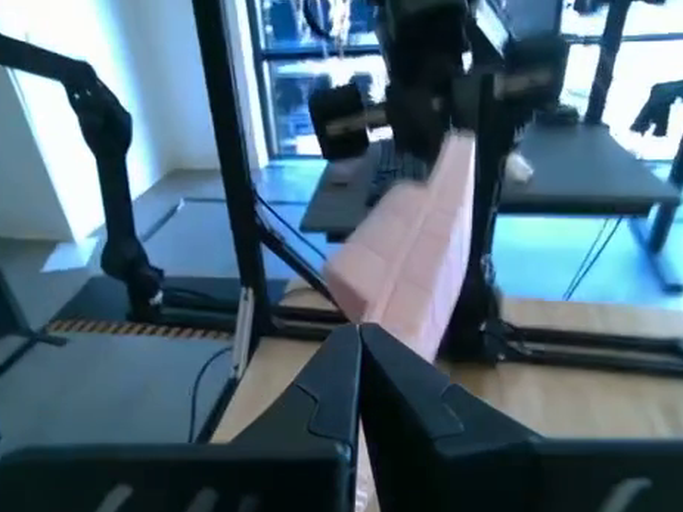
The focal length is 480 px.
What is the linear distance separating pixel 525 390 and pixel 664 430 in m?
0.18

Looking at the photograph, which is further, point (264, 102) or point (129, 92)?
point (264, 102)

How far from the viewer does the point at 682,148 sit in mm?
2596

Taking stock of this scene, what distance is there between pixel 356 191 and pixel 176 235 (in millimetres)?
2168

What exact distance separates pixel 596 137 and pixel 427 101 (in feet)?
3.81

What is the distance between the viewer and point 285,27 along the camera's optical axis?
11.433ft

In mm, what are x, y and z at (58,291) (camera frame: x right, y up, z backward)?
(-1574, -197, -2566)

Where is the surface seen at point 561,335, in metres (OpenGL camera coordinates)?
(0.375, -0.137, -0.834)

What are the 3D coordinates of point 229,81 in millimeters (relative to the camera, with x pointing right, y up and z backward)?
(-147, 228, -622)

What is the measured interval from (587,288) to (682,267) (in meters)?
0.55

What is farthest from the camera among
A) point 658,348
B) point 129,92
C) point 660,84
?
point 129,92

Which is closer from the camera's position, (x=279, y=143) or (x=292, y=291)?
(x=292, y=291)

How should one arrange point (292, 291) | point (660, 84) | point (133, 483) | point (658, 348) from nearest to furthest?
point (133, 483), point (658, 348), point (292, 291), point (660, 84)

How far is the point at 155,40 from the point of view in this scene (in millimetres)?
3126

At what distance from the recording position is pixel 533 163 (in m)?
1.17

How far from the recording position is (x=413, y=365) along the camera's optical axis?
81 mm

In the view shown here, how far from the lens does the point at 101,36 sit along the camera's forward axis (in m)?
2.86

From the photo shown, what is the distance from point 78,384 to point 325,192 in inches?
59.83

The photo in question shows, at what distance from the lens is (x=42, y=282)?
264.1 cm

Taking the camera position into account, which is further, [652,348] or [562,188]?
[562,188]

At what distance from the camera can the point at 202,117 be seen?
3.43 meters

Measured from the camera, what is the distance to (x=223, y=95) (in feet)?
2.08

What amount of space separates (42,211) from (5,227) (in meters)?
0.33
